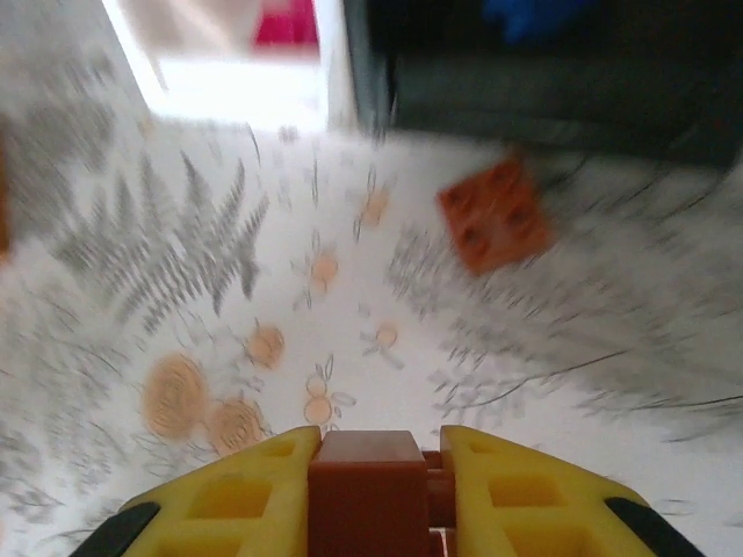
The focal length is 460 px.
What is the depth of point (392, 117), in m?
0.165
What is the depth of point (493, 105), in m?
0.147
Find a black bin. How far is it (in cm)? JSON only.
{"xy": [557, 81], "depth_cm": 13.4}
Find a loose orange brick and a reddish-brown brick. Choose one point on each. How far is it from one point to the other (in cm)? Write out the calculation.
Loose orange brick: pixel (497, 216), depth ~ 15.5 cm
Reddish-brown brick: pixel (366, 500), depth ~ 6.9 cm
Gap in the image plane ~ 7.0 cm
Depth gap = 15.5 - 6.9 = 8.6 cm
Straight-line distance = sqrt(gap in the image plane**2 + depth gap**2) = sqrt(7.0**2 + 8.6**2) = 11.1 cm
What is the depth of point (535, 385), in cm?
15.8
